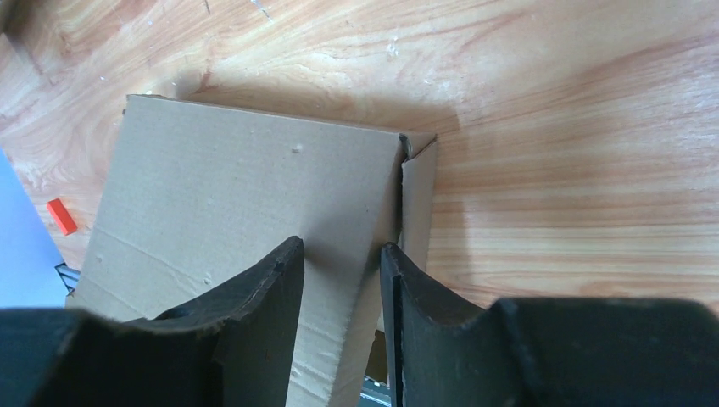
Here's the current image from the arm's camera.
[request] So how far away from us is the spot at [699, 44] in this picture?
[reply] roughly 10.4 centimeters
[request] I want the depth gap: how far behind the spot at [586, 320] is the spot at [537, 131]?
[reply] roughly 10.3 centimeters
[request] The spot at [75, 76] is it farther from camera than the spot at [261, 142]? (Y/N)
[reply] Y
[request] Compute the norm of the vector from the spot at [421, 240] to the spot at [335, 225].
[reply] roughly 4.9 centimeters
